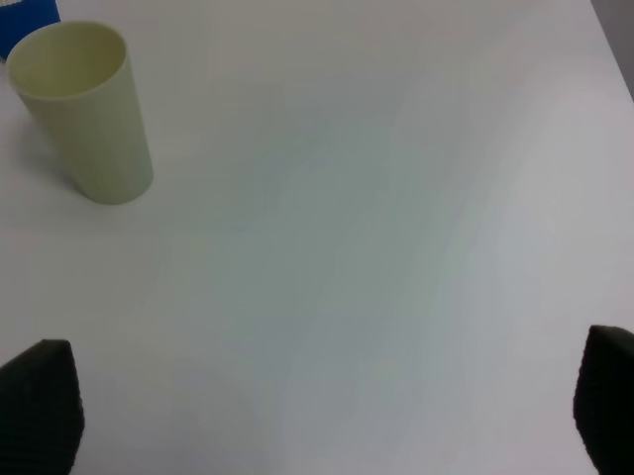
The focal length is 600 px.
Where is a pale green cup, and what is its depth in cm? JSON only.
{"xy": [84, 113], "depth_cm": 36.4}
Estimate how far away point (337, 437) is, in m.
0.356
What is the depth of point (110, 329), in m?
0.393
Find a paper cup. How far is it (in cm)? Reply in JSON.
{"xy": [101, 134], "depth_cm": 38.8}
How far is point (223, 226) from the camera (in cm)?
44.9
